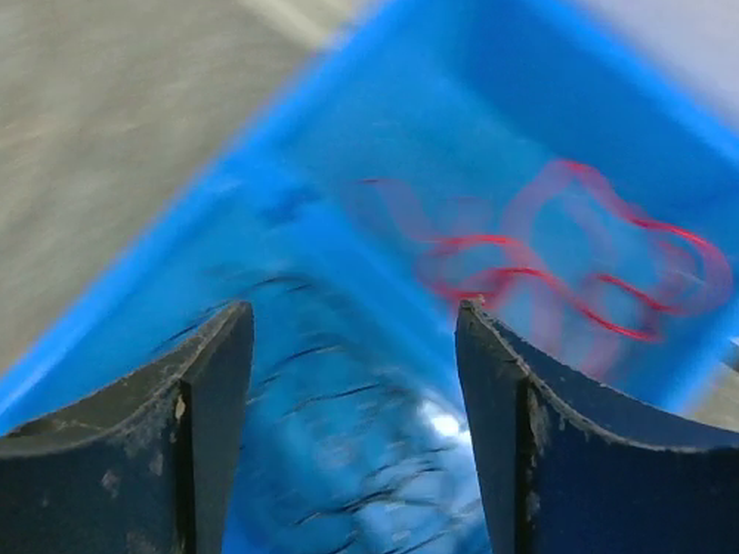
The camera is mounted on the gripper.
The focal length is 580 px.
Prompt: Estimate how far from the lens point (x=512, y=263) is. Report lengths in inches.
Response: Point (x=512, y=263) appears at a camera distance of 13.5 inches.

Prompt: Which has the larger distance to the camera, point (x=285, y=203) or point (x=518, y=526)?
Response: Comparing how far point (x=285, y=203) and point (x=518, y=526) are from the camera, the farther is point (x=285, y=203).

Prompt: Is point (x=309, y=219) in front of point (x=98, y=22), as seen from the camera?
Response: yes

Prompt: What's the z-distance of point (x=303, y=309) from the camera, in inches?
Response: From the lens, point (x=303, y=309) is about 13.4 inches away.

